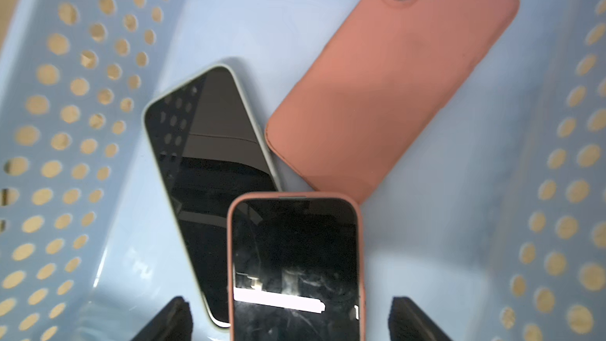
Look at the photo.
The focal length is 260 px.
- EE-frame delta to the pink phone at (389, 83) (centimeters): right: 5.7, up: 5.9, forward: 9.5
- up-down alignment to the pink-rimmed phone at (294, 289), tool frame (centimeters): down: 3.6
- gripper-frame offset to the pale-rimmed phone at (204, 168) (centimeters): left: 5.8, up: 0.9, forward: 9.0
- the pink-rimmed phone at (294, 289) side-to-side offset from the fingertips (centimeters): right: 0.2
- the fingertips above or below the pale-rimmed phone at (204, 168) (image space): below
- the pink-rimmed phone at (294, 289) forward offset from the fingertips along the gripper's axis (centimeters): 4.0
